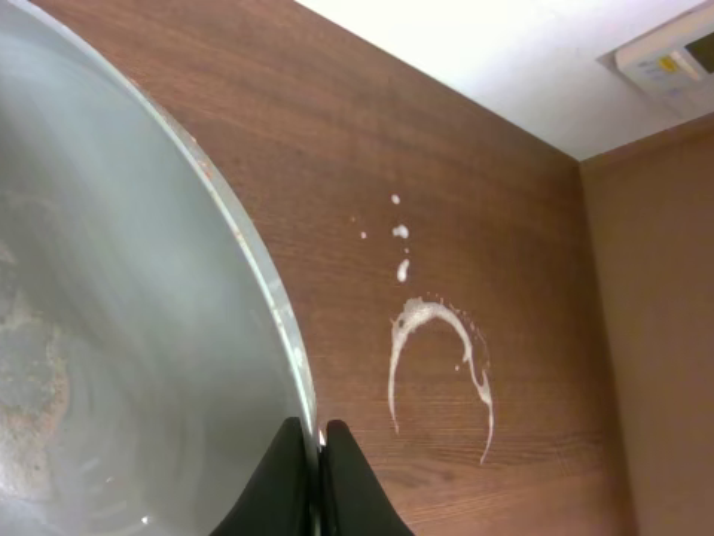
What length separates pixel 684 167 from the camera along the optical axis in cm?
69.0

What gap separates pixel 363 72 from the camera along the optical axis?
18.87 inches

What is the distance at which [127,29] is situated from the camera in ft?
1.04

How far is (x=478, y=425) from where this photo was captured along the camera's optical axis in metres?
0.48

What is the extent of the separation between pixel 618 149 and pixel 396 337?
537 millimetres

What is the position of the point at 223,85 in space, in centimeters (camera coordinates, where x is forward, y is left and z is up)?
(36.2, 10.3, 14.0)

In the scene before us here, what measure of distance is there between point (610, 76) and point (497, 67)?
14.0 cm

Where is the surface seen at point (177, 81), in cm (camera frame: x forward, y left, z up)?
(33.6, 12.9, 13.5)

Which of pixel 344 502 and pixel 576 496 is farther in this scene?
pixel 576 496

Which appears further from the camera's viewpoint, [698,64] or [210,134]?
[698,64]

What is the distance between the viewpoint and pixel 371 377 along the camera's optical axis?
40.0cm

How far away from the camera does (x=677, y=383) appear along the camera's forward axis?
66.3cm

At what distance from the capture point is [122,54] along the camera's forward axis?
1.020ft

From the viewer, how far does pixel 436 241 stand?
49.9 cm

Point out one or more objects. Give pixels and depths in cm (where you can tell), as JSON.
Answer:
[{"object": "grey-blue plate", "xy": [36, 298], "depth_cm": 13.5}, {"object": "ring stain", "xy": [445, 358]}]

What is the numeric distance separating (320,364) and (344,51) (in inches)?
11.82

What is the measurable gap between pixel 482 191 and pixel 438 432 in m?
0.28

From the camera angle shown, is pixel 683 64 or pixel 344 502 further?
pixel 683 64
